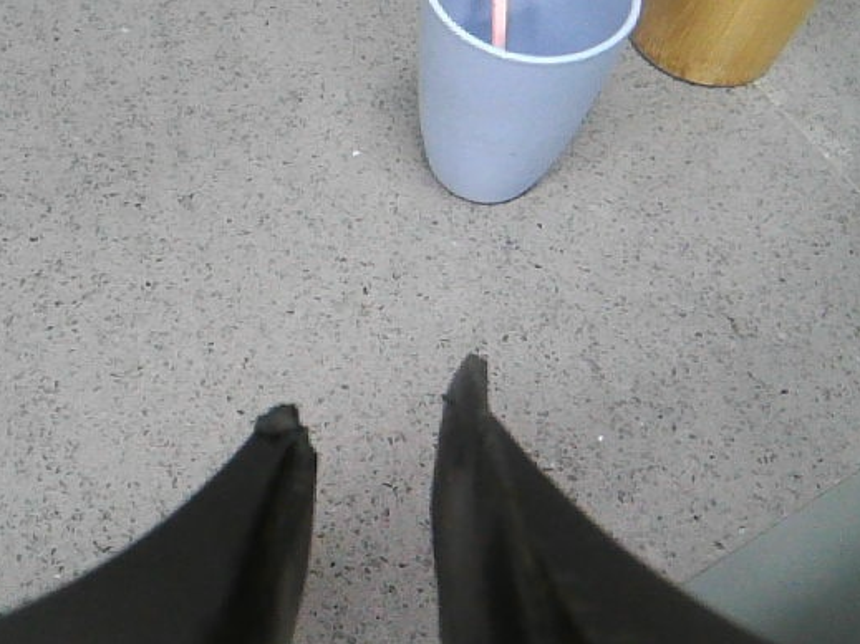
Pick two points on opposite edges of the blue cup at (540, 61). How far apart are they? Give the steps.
Physical size ≈ 7.2 cm
Edge pixels: (420, 61), (615, 61)
Apparent size = 615 - 420 = 195 px
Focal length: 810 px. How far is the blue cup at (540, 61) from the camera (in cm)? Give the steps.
Depth = focal length · physical size / apparent size = 810 · 7.2 / 195 = 29.9 cm
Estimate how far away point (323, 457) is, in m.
0.311
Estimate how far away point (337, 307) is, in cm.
34.3
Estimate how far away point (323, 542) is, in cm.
29.6
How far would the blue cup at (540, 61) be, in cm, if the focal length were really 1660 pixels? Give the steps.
Depth = focal length · physical size / apparent size = 1660 · 7.2 / 195 = 61.3 cm
